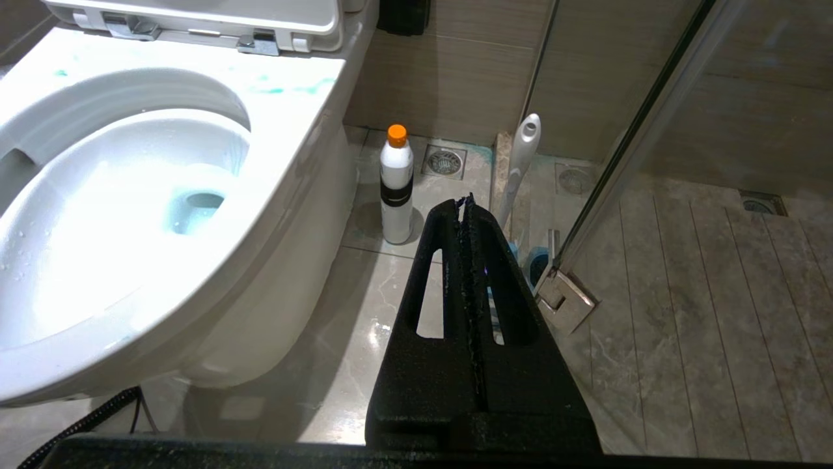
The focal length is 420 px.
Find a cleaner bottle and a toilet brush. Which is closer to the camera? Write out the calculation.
Cleaner bottle: pixel (396, 185), depth: about 74.3 cm
Toilet brush: pixel (520, 163), depth: about 49.3 cm
Comparison: 49.3 < 74.3
Answer: toilet brush
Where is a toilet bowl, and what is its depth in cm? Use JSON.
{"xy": [163, 312], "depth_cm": 36.4}
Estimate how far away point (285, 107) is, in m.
0.521
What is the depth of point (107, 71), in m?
0.535
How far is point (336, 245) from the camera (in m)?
0.857
